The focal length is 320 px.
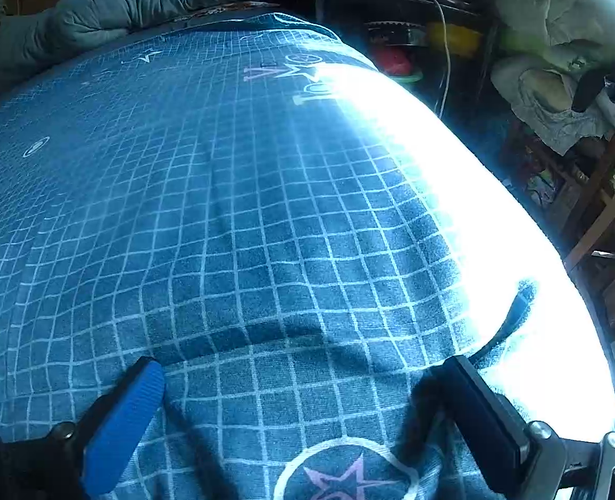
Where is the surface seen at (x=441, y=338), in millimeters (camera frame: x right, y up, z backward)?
(45, -29, -98)

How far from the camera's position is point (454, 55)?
2.861 ft

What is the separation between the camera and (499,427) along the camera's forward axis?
6.0 cm

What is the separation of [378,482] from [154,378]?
73 millimetres

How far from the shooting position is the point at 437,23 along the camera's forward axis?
819 mm

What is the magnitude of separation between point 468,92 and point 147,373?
123.9 centimetres

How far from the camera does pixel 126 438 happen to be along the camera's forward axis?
0.215ft

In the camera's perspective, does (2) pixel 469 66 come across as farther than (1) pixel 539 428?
Yes

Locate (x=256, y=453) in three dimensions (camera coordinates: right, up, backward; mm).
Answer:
(-14, -56, -75)

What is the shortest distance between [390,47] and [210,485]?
1123mm

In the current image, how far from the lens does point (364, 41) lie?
851 mm

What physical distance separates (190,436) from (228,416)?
0.01 m

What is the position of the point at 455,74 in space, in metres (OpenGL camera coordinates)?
(0.518, 0.621, -0.910)

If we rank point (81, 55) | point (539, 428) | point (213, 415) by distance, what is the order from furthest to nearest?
point (81, 55)
point (213, 415)
point (539, 428)

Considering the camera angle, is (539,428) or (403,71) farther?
(403,71)

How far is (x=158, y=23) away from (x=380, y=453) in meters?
1.24

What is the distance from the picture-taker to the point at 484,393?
0.234ft

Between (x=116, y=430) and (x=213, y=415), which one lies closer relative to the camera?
(x=116, y=430)

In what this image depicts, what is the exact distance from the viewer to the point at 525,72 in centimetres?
73.2

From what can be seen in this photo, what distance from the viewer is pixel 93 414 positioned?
2.40 inches

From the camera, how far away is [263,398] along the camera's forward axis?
0.284 feet

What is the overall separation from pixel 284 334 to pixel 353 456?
0.04 metres

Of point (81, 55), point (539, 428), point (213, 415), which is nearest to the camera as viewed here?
point (539, 428)
